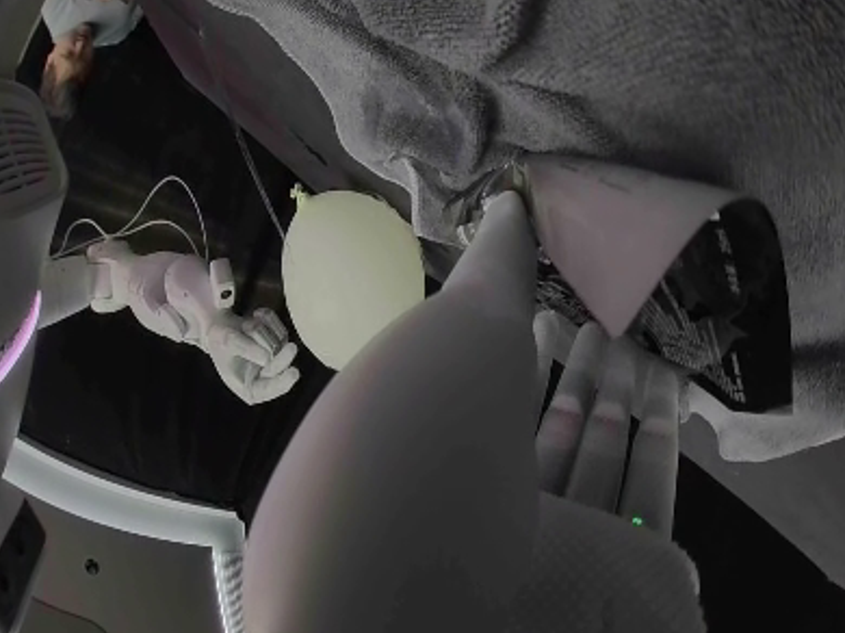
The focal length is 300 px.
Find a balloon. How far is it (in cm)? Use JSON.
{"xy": [354, 265], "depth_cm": 26.5}
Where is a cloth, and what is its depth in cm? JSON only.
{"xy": [490, 33], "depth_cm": 4.5}
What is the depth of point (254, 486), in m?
1.420
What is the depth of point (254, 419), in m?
1.373
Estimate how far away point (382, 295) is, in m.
0.280
